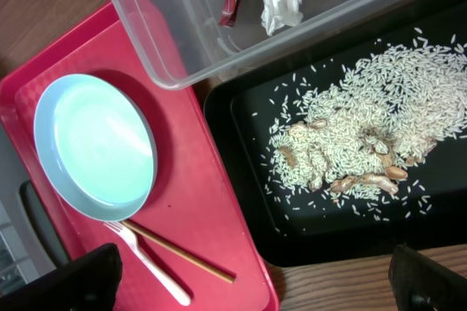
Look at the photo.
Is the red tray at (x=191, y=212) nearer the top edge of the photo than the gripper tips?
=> Yes.
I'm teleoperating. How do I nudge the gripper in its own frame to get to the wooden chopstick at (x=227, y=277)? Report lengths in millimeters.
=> Go 35 mm left, 210 mm down and 179 mm forward.
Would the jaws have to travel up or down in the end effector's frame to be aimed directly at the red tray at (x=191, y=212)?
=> In the tool frame, pointing straight at the red tray at (x=191, y=212) requires the gripper to move down.
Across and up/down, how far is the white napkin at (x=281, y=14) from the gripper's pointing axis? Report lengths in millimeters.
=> The alignment correction needed for the white napkin at (x=281, y=14) in the tool frame is 20 mm right and 81 mm up.
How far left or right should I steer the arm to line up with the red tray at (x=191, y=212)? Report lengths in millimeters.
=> Around 79 mm left.
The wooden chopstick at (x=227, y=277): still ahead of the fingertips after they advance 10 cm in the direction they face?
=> yes
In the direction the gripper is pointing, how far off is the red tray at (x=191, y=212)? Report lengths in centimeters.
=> The red tray at (x=191, y=212) is 20.8 cm ahead.
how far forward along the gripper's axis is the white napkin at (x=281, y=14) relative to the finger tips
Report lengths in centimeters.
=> 18.2 cm forward.
